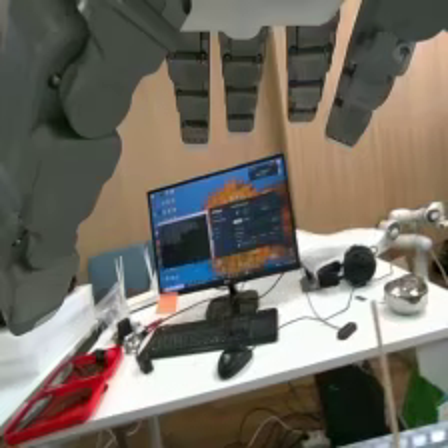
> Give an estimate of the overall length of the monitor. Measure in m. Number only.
0.538
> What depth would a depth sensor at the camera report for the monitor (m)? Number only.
1.036
